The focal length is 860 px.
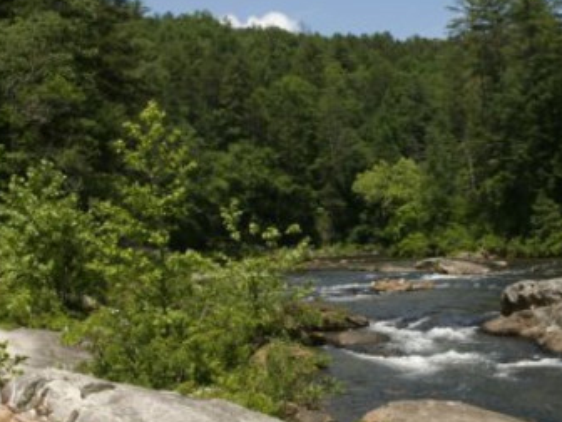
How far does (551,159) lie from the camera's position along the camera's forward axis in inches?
2505

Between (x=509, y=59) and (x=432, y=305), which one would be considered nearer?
(x=432, y=305)

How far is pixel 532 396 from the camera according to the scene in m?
17.0

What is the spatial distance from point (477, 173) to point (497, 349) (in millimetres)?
48304

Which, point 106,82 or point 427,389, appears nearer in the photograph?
point 427,389

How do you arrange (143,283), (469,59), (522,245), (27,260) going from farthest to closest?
(469,59), (522,245), (27,260), (143,283)

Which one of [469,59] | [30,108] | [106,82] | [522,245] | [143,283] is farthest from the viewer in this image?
[469,59]

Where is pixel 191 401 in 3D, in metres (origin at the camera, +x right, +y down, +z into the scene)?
(-1.07, 2.31, 10.97)

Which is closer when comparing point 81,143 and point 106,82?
point 81,143

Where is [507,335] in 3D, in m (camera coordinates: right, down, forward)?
(6.28, 3.44, 23.73)

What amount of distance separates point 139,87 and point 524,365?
103ft

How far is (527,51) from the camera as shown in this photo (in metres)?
64.3

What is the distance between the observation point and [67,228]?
18.0 meters

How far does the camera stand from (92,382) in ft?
36.2

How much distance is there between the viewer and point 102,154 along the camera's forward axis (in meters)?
36.0

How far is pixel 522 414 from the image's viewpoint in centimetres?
1578

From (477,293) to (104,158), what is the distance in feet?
52.9

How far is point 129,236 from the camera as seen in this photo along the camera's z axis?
15.3 meters

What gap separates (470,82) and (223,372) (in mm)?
61509

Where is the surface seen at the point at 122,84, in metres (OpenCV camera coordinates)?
(-7.88, -6.40, 44.07)

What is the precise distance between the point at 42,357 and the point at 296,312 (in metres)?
6.58

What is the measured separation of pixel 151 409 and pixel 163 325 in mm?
3780

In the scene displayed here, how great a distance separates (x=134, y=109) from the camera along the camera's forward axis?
4681 cm
